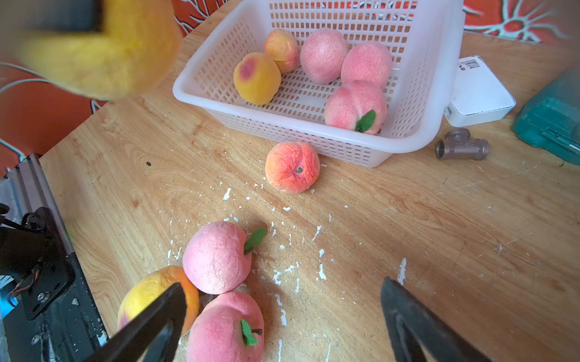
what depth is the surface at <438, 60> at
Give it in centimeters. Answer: approx. 22.2 cm
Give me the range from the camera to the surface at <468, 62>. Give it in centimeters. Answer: approx. 31.0 cm
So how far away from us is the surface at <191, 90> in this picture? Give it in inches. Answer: approx. 12.6 in
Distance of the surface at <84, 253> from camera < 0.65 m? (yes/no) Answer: yes
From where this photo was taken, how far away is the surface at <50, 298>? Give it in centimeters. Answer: approx. 30.4 cm
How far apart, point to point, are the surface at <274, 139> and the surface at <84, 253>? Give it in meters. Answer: approx. 0.359 m
